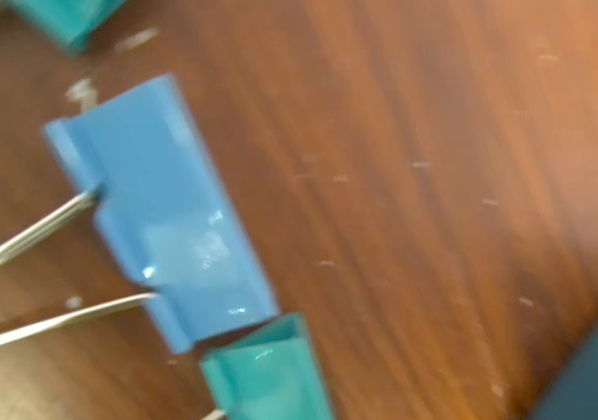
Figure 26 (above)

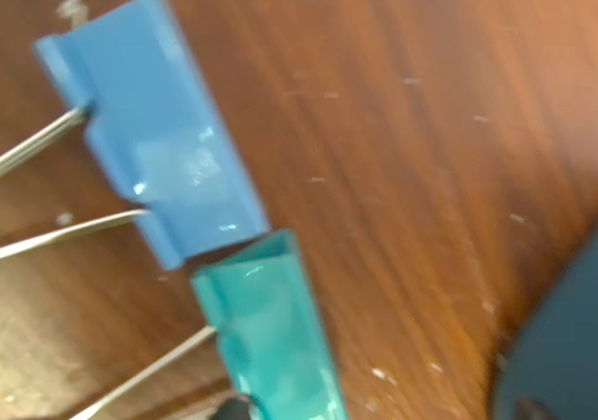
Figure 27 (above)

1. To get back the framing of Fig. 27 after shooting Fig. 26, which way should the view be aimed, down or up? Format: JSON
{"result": "down"}
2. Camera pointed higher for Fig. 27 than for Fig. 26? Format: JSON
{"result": "no"}
